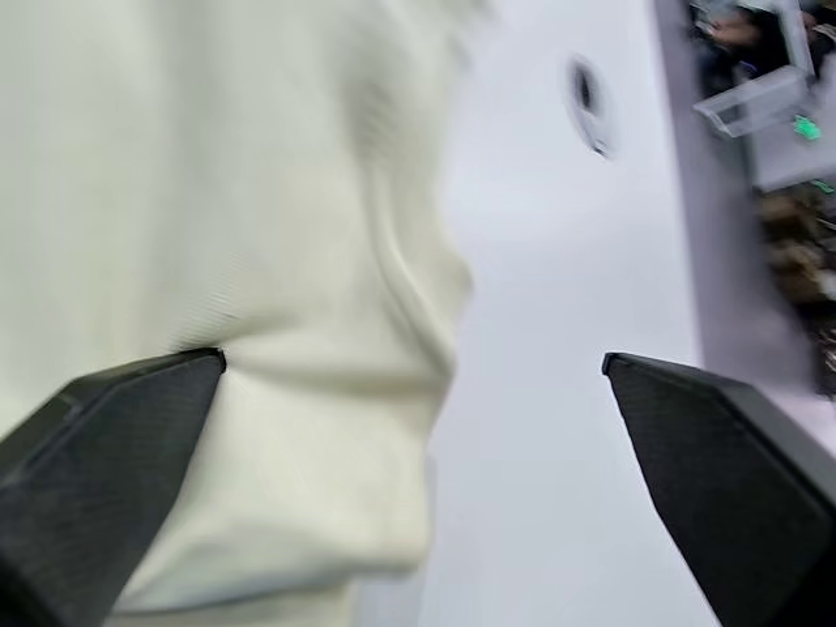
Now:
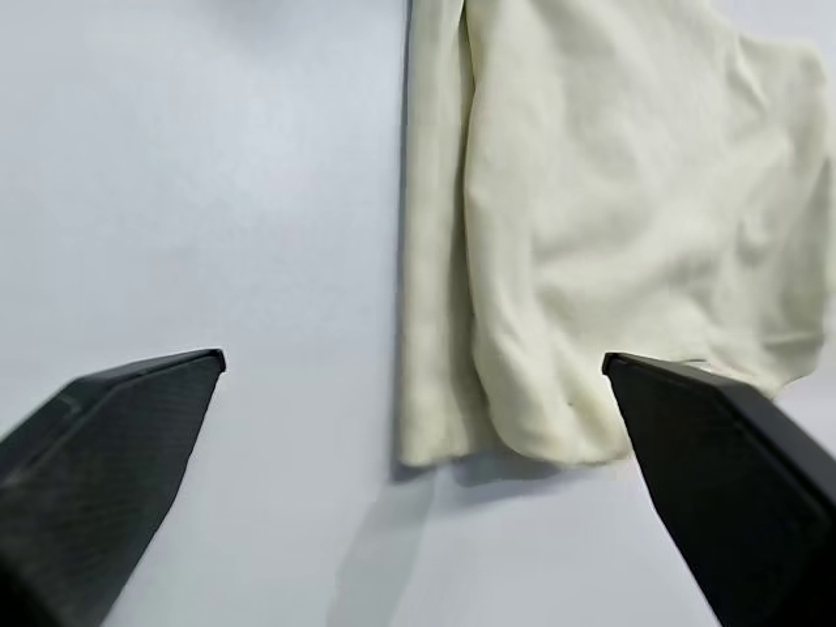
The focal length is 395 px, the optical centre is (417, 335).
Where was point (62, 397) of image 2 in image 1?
on the gripper
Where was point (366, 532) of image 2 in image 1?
out of view
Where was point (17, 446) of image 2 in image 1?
on the gripper
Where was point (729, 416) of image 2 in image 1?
on the gripper
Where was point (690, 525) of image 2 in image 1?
on the gripper
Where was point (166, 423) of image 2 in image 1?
on the gripper
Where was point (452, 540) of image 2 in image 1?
out of view
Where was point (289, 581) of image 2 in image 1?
out of view
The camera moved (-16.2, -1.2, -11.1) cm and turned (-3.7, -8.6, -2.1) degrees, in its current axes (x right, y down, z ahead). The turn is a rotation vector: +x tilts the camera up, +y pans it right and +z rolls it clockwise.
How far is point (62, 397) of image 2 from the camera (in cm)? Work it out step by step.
In image 1: it moves with the camera, so can't triangulate
Estimated depth ~ 6.0 cm
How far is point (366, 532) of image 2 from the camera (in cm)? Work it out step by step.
In image 1: out of view, so can't triangulate
Estimated depth ~ 12.9 cm
